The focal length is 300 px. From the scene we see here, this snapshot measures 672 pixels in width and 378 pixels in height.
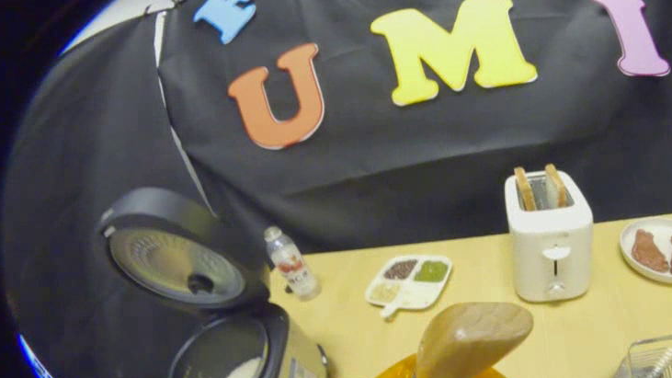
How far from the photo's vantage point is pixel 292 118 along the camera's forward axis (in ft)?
2.716

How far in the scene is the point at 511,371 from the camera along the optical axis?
26.7cm

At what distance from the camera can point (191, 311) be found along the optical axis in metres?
0.402

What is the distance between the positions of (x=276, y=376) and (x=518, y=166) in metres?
0.688

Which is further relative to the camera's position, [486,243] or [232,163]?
[232,163]

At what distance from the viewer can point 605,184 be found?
51.5 centimetres

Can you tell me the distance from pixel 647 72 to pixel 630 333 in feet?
2.302

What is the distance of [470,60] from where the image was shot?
23.61 inches

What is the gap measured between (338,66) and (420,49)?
0.214 metres

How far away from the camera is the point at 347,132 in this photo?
30.85 inches

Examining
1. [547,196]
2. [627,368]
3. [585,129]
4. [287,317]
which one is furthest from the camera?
[585,129]

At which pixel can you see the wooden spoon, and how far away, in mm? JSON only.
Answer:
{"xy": [472, 344], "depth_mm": 60}

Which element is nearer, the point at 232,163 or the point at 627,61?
the point at 627,61

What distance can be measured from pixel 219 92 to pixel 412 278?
869 mm

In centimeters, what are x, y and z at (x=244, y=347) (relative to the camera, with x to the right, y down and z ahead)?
(-16.0, 24.9, 37.4)

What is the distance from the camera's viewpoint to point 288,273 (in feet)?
2.059

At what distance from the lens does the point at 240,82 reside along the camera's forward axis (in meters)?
0.845

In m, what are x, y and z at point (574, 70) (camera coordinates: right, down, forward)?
(0.504, -0.360, 0.479)
